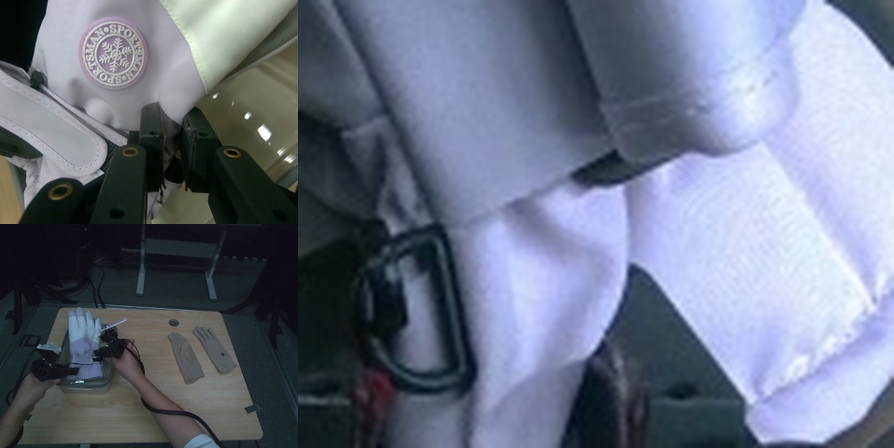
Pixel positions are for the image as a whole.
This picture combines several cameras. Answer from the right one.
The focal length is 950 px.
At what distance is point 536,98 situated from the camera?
8.4 centimetres

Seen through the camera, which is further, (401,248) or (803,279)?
(803,279)

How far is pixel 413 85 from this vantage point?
81 mm

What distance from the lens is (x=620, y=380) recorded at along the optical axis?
83 millimetres

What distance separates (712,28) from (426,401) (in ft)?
0.129

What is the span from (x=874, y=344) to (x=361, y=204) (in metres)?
0.061

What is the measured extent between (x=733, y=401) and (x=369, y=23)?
1.71 inches

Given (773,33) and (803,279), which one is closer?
(773,33)

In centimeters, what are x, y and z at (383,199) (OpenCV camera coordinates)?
(-1.9, -0.2, 8.4)

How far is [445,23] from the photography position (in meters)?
0.081

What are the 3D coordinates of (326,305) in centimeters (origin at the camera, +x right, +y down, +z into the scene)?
(-2.5, 0.8, 8.7)

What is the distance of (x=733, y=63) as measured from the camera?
78mm

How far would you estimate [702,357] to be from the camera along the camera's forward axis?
0.087m

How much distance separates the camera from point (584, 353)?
3.55 inches

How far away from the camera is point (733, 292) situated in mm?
106
